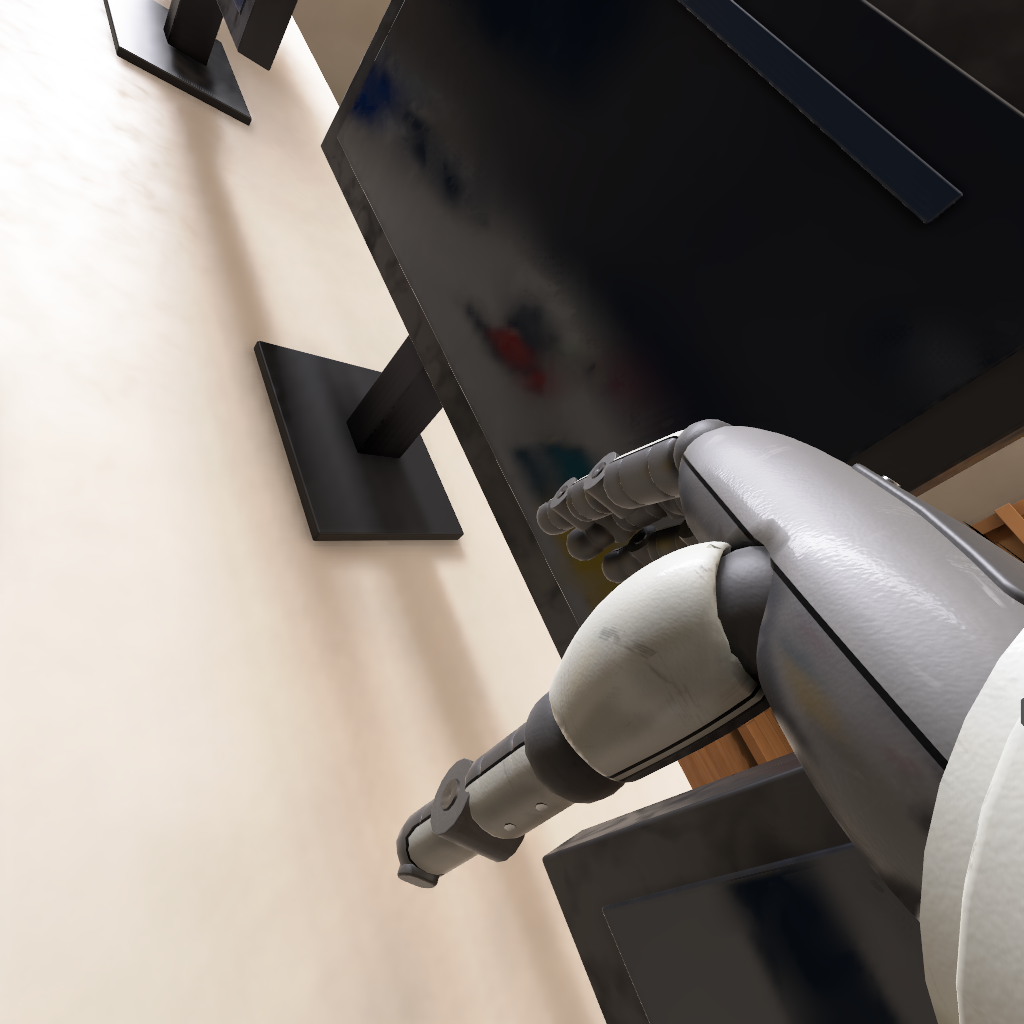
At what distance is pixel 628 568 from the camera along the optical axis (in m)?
0.182

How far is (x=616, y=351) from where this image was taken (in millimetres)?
340

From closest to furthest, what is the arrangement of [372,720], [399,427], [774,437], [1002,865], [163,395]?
[1002,865], [774,437], [372,720], [163,395], [399,427]

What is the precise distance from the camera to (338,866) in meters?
0.331

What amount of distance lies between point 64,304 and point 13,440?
0.475 ft

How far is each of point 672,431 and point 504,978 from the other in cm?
35.5

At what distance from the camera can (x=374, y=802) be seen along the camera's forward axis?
36.6 centimetres

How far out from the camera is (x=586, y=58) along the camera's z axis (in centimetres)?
36.2

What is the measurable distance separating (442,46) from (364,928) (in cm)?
63.4

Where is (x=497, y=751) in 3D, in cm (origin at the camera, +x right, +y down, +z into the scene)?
(-0.3, 4.3, 10.1)

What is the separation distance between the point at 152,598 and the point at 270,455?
0.540ft

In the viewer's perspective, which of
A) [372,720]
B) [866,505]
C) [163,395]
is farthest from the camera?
[163,395]

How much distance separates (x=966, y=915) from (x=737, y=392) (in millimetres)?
283

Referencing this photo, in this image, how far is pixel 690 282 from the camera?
0.310 metres

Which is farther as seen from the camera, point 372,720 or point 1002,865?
point 372,720

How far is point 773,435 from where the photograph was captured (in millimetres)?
97

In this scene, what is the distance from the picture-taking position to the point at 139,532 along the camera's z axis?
1.210 feet

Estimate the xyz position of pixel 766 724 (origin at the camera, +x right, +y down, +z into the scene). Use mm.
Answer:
(979, 817, 2161)

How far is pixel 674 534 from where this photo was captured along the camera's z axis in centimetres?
16.6

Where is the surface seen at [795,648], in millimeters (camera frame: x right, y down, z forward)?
(31, 15, 62)

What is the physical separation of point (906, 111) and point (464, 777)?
0.321 meters

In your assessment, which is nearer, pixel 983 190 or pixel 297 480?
pixel 983 190
